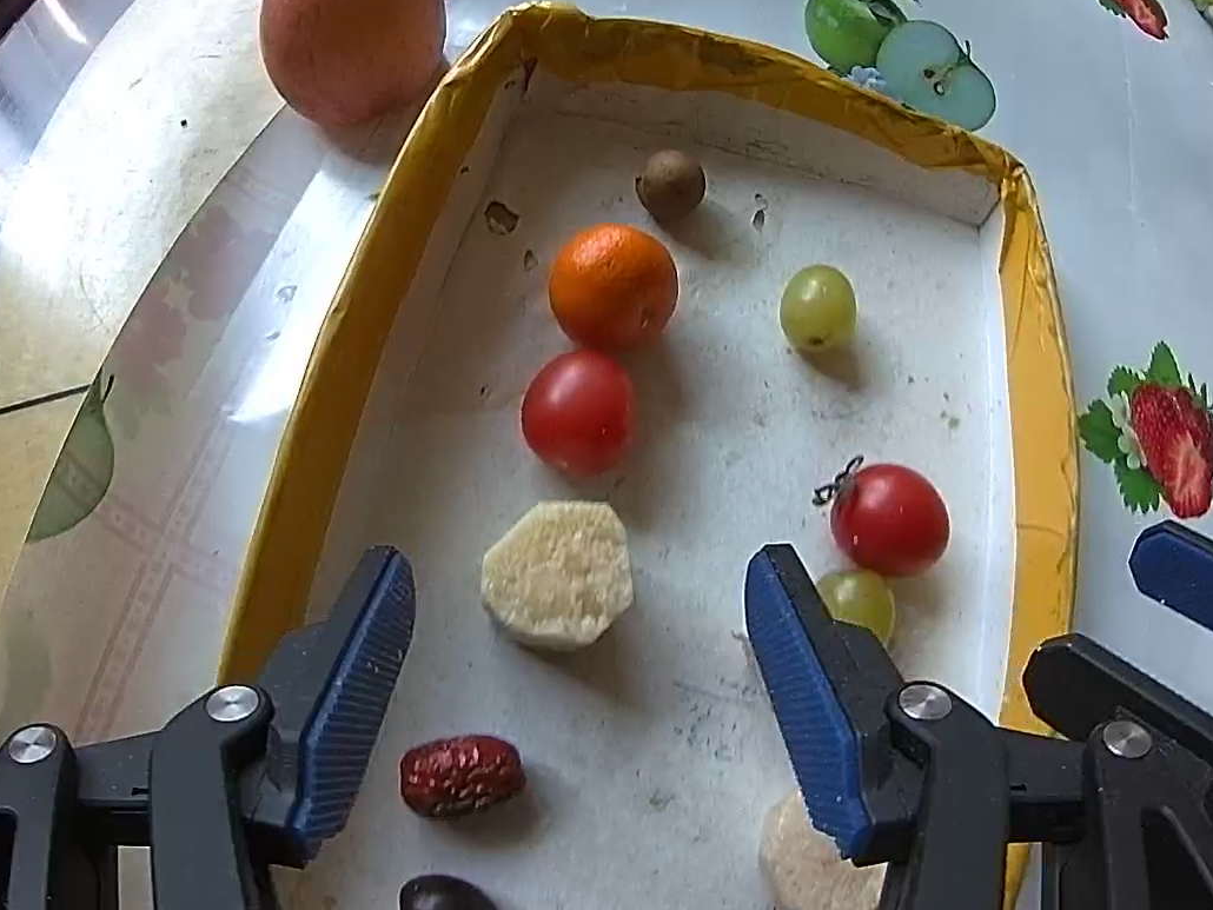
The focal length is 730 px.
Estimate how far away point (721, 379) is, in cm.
21.1
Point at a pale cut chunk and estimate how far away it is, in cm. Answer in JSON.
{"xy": [556, 571], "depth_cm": 15.4}
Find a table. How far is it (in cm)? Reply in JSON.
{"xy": [1142, 188], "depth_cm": 25.5}
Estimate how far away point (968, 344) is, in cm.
21.9
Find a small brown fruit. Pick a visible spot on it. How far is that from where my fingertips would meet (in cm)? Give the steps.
Where the fingertips would meet: pixel (575, 562), depth ≈ 13.1 cm
Small brown fruit: pixel (670, 183), depth ≈ 21.5 cm
Forward = object depth - fingertip depth = 21.5 - 13.1 = 8.4 cm
Right of the fingertips ≈ 2.9 cm
Down from the fingertips ≈ -9.3 cm
Total distance = sqrt(forward^2 + right^2 + down^2) = sqrt(8.4^2 + 2.9^2 + (-9.3)^2) = 12.9 cm
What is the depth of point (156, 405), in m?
0.19
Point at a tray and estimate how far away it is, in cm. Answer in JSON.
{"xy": [332, 354], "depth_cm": 15.8}
